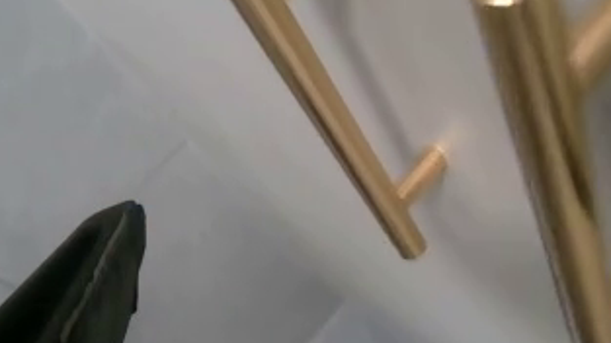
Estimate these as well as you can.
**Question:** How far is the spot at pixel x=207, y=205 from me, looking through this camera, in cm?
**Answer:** Depth: 63.9 cm.

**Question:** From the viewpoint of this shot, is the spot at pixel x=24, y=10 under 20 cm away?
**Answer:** no

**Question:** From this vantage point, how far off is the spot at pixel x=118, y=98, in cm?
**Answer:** The spot at pixel x=118, y=98 sits about 54.0 cm away.

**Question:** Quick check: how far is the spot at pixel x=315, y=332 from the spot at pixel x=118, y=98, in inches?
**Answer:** Around 16.9 in, point to point.

